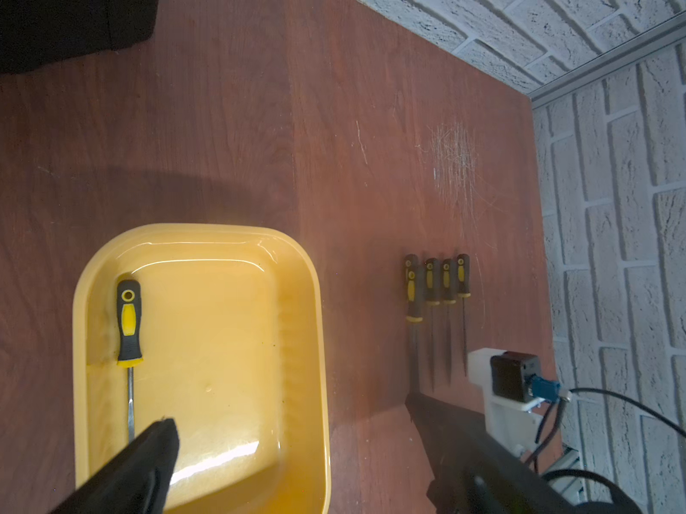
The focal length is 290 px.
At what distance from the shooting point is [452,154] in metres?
0.505

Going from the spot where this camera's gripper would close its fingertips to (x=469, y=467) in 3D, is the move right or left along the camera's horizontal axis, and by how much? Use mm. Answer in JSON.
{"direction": "right", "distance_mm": 46}

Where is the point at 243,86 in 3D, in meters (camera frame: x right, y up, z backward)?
(-0.105, 0.167, -0.296)

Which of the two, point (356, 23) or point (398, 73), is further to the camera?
point (398, 73)

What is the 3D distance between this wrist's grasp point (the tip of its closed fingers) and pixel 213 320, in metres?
0.191

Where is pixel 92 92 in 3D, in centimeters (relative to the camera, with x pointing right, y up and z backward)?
(-20.4, 12.5, -21.7)

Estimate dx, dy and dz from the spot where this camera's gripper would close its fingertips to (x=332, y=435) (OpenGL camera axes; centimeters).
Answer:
(-0.4, -13.3, -22.2)

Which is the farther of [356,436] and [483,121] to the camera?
[483,121]

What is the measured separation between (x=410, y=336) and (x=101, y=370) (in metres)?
0.340

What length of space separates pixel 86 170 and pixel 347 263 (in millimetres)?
261

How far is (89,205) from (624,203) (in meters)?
0.855

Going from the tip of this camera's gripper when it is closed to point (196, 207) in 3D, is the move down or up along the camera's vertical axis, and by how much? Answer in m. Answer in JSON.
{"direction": "up", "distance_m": 0.095}

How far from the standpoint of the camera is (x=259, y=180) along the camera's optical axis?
11.61 inches

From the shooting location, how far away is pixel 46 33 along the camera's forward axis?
172mm

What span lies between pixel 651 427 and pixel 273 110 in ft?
2.770

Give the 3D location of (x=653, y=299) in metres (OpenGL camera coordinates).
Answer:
(0.569, -0.075, -0.597)

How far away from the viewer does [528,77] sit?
66.1cm

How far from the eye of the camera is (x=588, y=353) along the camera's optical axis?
2.201 feet

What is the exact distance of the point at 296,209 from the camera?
318 mm

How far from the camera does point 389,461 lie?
0.360 metres

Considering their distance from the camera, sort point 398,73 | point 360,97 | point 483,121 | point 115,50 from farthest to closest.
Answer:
point 483,121
point 398,73
point 360,97
point 115,50

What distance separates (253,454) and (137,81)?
33.2cm

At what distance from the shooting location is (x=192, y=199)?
253 mm

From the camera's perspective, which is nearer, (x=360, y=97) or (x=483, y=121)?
(x=360, y=97)

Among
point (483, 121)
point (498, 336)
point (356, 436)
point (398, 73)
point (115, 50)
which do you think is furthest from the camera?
point (483, 121)

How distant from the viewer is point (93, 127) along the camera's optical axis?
0.215 metres

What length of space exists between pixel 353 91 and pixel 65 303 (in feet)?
1.231
